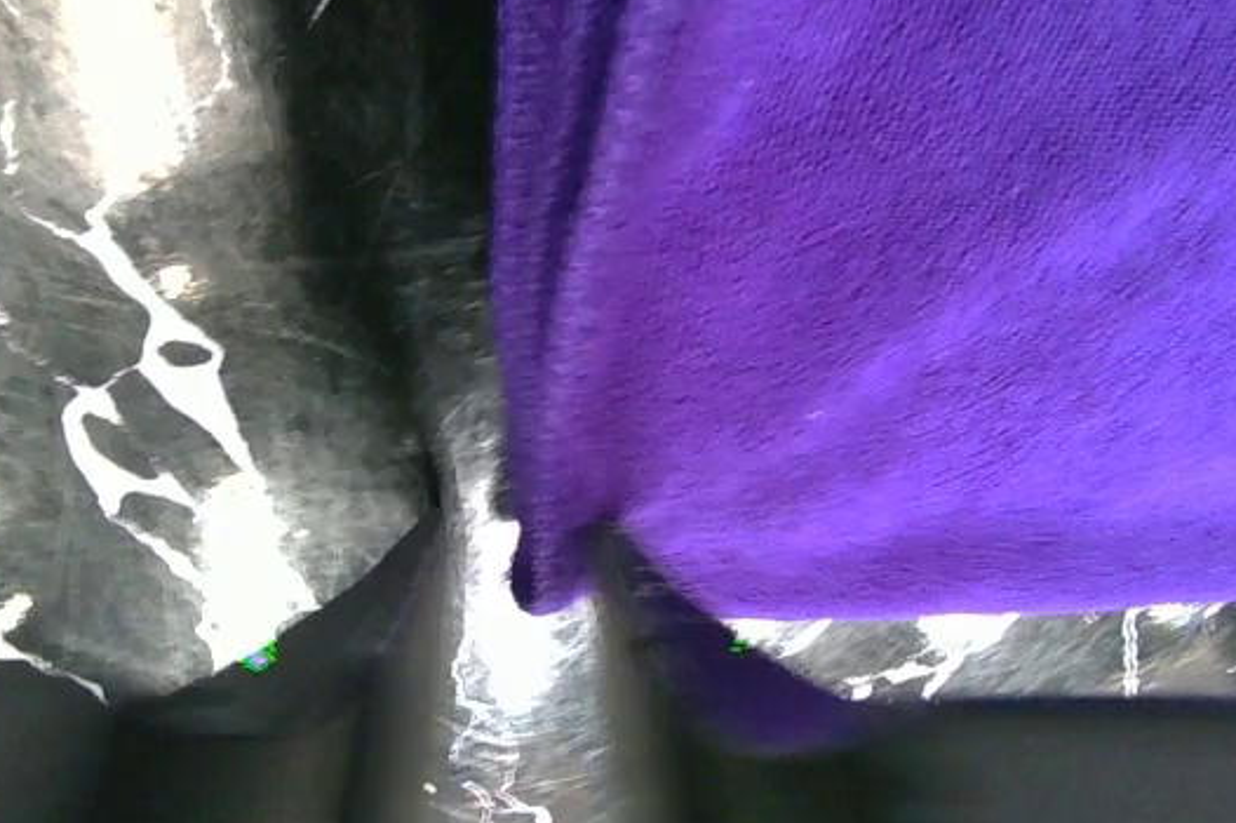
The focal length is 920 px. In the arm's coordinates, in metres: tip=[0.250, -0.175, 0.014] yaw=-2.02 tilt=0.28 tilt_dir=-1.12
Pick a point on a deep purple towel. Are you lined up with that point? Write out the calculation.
Deep purple towel: at (889, 201)
Where the gripper would land: (522, 541)
Offset right in the picture: about 0.047 m
Offset up in the picture: about 0.057 m
Picture right, in the arm's axes = (cos(yaw), sin(yaw)) = (cos(-2.02), sin(-2.02)) = (-0.434, -0.901)
Picture up, in the arm's axes = (-sin(yaw), cos(yaw)) = (0.901, -0.434)
Move = offset right * picture right + offset up * picture up = 0.047 * (-0.434, -0.901) + 0.057 * (0.901, -0.434) = (0.031, -0.067) m
New position = tip + move = (0.250, -0.175) + (0.031, -0.067) = (0.281, -0.242) m
Length of the move = sqrt(0.031^2 + (-0.067)^2) = 0.074 m
Lined up (within 0.02 m)? 0.074 >= 0.02, so no
